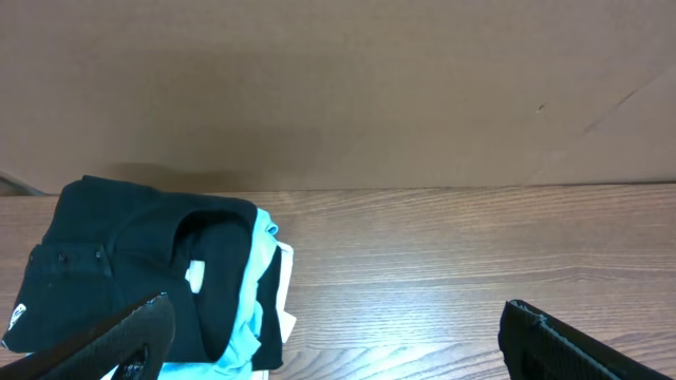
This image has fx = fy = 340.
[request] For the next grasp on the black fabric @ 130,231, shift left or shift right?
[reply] left
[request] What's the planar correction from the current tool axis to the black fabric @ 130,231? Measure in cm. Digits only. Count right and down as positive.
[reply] -20.3, 11.0
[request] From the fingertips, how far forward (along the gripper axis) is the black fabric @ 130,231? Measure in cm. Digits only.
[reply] 20.9
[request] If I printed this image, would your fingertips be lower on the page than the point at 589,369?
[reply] no
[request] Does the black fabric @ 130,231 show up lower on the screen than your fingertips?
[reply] no
